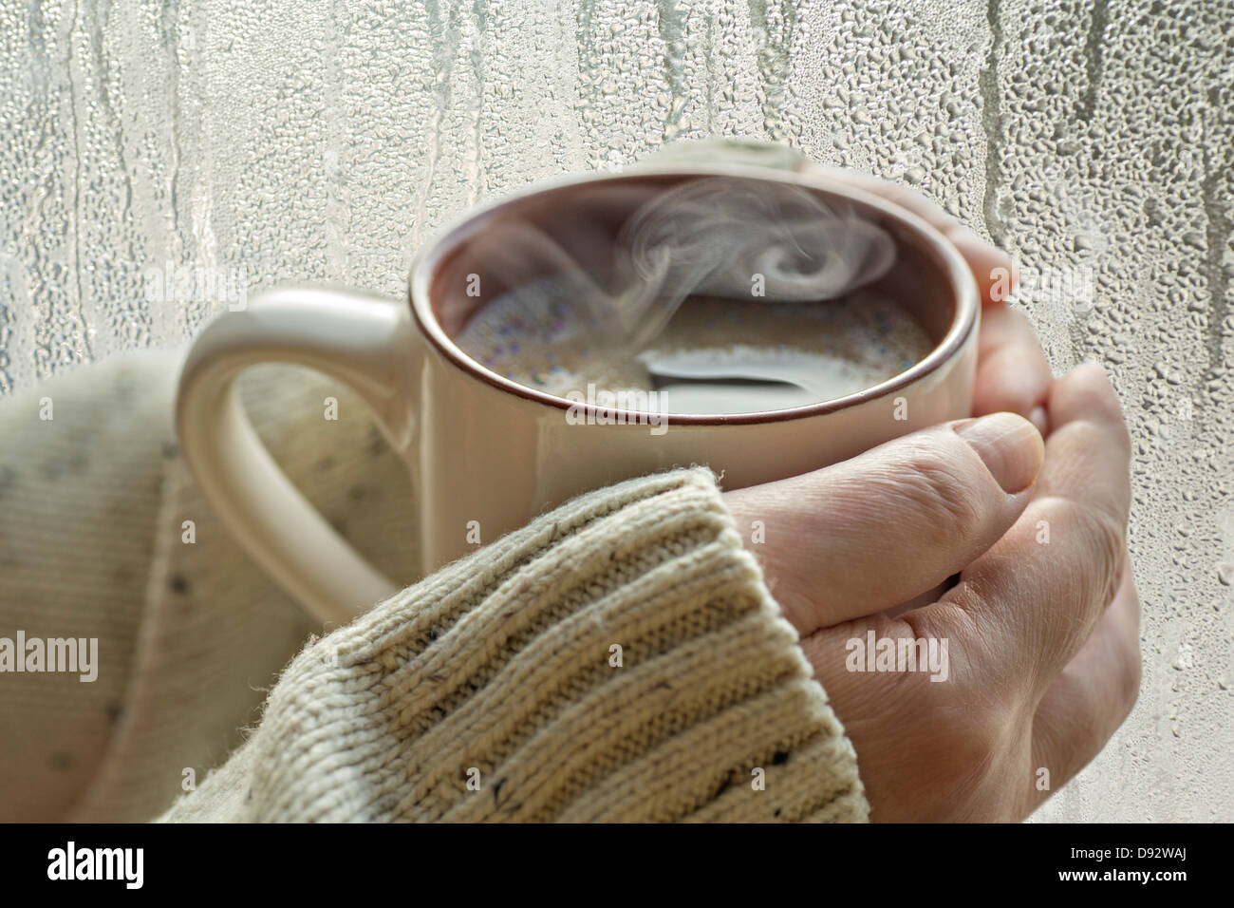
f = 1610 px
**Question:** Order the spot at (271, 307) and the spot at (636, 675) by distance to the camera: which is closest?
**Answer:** the spot at (636, 675)

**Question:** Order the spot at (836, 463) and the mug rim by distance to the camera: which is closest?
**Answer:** the spot at (836, 463)

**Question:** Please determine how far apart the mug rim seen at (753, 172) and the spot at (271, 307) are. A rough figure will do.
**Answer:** 81mm

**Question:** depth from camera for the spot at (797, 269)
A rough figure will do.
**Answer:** 273mm

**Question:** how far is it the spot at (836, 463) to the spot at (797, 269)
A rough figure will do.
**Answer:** 56mm

